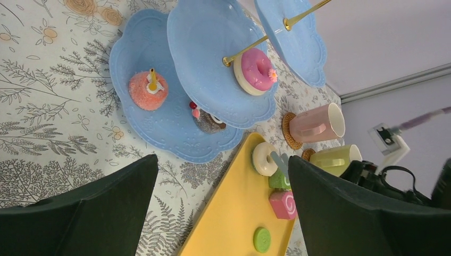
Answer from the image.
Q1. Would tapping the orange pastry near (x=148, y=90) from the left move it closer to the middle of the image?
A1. yes

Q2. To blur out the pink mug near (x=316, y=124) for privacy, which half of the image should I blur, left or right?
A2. right

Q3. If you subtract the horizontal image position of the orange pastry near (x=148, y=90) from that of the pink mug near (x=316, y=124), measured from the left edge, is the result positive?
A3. yes

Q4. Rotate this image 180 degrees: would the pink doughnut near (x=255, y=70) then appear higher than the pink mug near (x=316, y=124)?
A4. no

